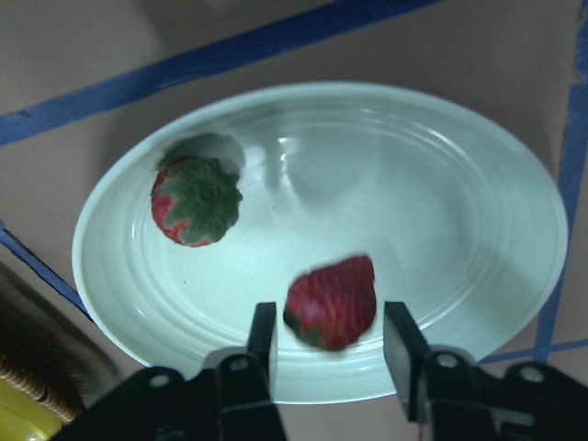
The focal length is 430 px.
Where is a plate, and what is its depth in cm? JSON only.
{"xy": [395, 175], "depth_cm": 16.2}
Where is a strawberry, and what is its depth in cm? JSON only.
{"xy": [329, 310], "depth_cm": 14.6}
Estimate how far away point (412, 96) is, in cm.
12.1
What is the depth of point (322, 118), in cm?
13.8
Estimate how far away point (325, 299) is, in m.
0.147
